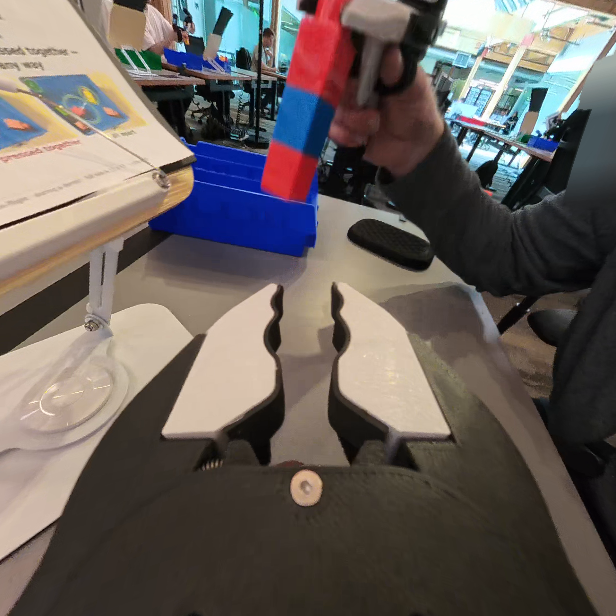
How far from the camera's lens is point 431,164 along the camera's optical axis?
31.5 centimetres

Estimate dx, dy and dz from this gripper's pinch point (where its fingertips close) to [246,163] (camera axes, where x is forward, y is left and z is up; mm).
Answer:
(399, 129, 293)

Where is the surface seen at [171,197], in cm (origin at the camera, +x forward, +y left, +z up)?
(21.0, 11.1, 9.0)

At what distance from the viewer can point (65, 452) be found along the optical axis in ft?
0.656

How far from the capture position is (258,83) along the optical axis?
122.76 inches

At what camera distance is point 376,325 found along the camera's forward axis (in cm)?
9.7

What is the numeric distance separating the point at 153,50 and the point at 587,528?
367.0 centimetres

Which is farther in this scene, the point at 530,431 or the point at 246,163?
the point at 246,163

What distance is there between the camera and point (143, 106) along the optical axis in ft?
0.676

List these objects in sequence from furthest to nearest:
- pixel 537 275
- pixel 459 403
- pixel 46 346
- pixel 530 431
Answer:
pixel 537 275 → pixel 530 431 → pixel 46 346 → pixel 459 403

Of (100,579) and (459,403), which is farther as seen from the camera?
(459,403)

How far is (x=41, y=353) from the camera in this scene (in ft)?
0.829

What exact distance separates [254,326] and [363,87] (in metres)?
0.224

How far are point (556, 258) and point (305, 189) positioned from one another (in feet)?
1.176

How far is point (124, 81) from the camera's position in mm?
198

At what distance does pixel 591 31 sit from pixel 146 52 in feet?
23.630

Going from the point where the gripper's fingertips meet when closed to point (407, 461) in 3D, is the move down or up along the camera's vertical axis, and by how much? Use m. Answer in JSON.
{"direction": "down", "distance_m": 0.045}

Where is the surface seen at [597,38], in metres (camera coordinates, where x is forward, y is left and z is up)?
(4.445, -4.975, 4.644)

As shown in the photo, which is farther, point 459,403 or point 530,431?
point 530,431

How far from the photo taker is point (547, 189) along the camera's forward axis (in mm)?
2141

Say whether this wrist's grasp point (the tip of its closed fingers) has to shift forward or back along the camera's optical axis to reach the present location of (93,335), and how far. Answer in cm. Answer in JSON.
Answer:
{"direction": "forward", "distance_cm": 12.8}

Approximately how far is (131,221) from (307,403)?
21.9 cm

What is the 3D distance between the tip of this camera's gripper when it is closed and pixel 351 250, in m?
0.406

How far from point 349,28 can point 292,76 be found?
0.045 meters

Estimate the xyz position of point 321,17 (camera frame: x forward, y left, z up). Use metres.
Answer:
(0.168, -0.009, 0.189)

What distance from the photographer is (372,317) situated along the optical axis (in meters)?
0.101

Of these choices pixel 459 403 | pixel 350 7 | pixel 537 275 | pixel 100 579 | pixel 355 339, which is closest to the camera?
pixel 100 579
